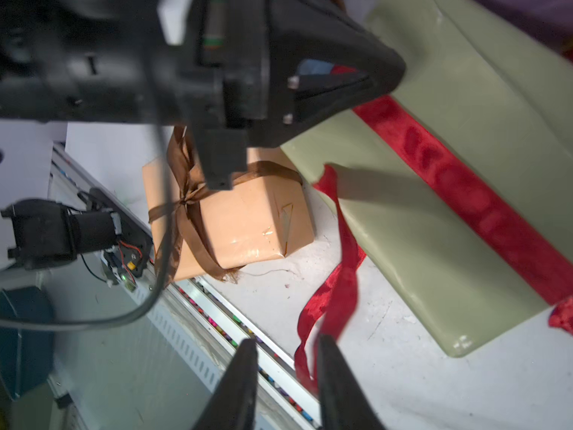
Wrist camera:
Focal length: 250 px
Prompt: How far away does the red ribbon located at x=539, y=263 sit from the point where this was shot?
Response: Roughly 0.124 m.

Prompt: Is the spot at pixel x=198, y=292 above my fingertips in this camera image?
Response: Yes.

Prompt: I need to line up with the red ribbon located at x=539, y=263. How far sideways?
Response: Right 0.124 m.

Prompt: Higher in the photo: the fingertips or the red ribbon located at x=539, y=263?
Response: The red ribbon located at x=539, y=263.

